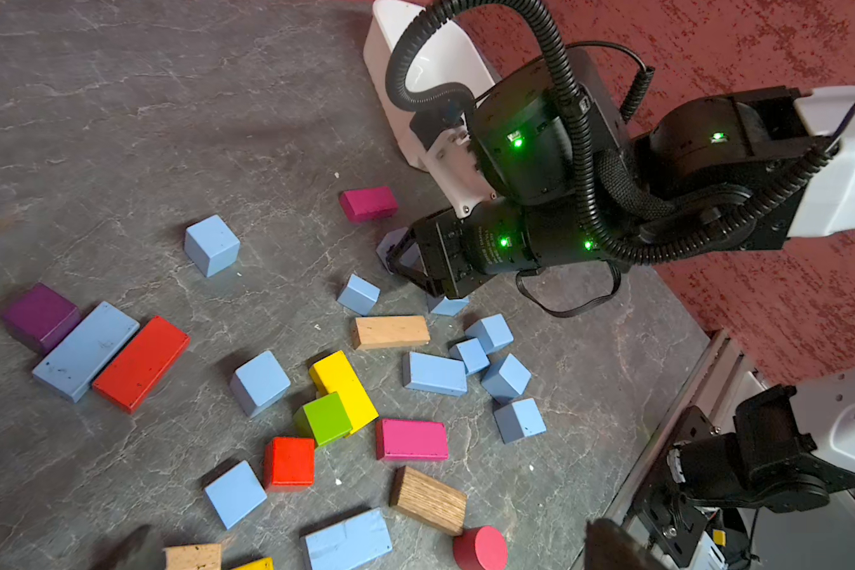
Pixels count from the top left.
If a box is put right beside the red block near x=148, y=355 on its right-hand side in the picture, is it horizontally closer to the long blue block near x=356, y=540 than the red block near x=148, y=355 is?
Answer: Yes.
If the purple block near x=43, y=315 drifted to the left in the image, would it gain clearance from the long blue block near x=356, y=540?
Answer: Yes.
